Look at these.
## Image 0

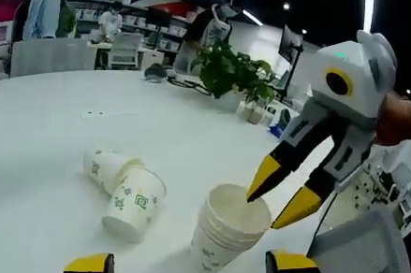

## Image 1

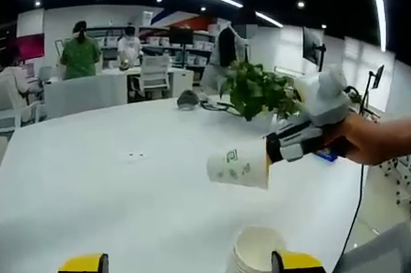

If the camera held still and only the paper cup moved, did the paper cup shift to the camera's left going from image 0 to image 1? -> no
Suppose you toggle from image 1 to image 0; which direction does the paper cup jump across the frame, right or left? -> left
